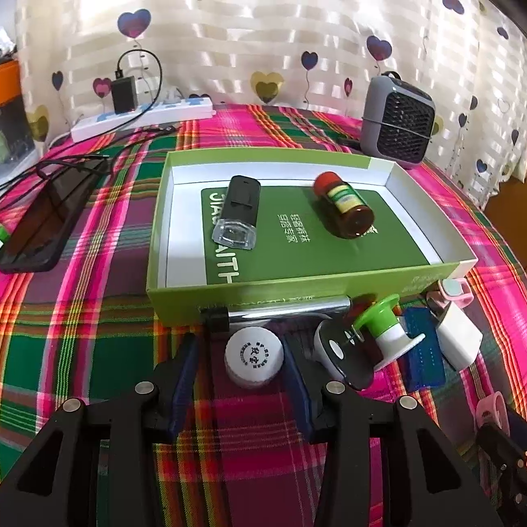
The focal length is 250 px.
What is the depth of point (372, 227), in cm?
19.0
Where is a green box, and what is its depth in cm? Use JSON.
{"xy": [197, 296], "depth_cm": 11.0}
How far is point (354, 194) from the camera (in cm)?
16.6
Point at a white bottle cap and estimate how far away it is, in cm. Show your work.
Location: (253, 356)
Endpoints: (253, 326), (253, 388)
Span in pixels = 388 - 326 = 62 px
True span: about 2.8 cm
Distance = focal length * true span / span in pixels = 250 * 2.8 / 62 = 11.3 cm
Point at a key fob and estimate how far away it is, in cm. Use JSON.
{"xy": [343, 359], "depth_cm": 9.9}
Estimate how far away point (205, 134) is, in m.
0.303
